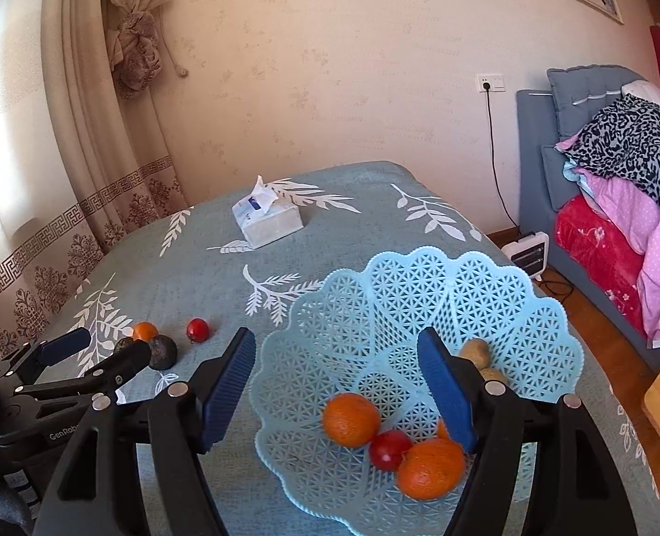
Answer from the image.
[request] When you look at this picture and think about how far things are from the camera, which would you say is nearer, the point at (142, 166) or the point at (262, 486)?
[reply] It looks like the point at (262, 486) is nearer.
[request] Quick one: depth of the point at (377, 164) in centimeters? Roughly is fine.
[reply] About 59 cm.
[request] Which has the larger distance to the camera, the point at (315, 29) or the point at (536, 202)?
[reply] The point at (536, 202) lies farther out.
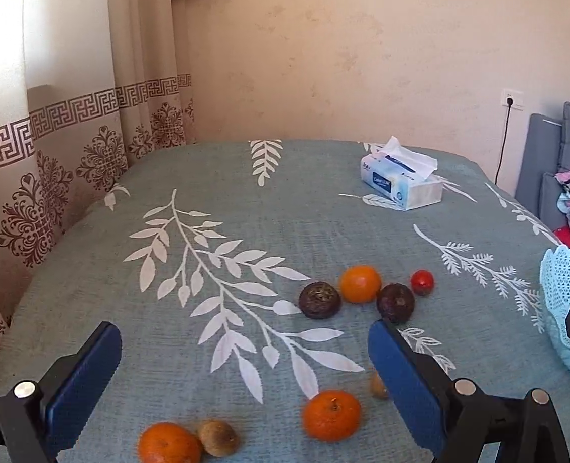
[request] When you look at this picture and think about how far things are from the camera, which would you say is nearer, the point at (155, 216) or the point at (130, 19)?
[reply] It looks like the point at (155, 216) is nearer.
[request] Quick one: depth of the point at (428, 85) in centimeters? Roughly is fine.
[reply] About 113 cm.
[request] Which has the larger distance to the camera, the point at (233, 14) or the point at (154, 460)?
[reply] The point at (233, 14) lies farther out.
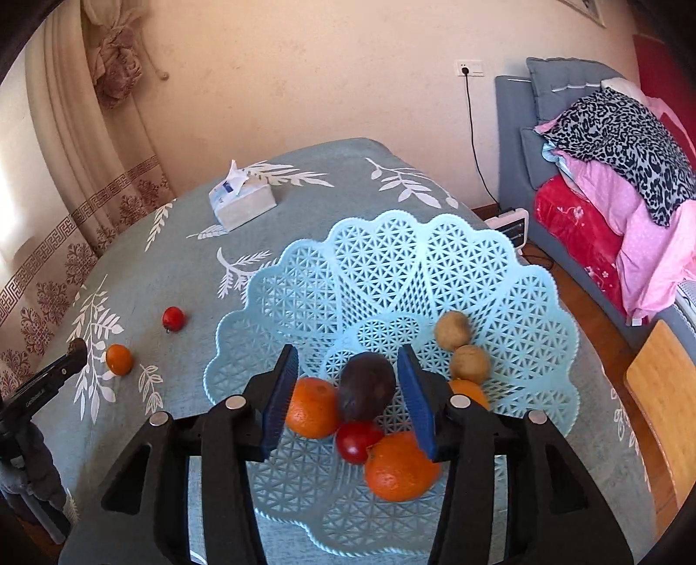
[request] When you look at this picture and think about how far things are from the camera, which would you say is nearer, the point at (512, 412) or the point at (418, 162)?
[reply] It looks like the point at (512, 412) is nearer.
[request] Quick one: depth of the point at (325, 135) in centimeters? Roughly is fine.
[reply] About 105 cm.
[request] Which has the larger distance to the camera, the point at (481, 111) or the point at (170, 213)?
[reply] The point at (481, 111) lies farther out.
